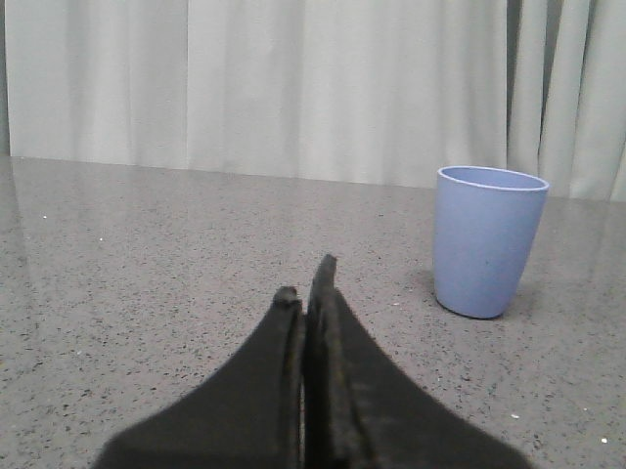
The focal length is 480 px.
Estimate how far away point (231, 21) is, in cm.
71.7
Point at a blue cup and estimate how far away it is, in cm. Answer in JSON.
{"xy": [490, 207], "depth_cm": 33.2}
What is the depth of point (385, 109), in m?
0.756
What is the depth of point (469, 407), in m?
0.268
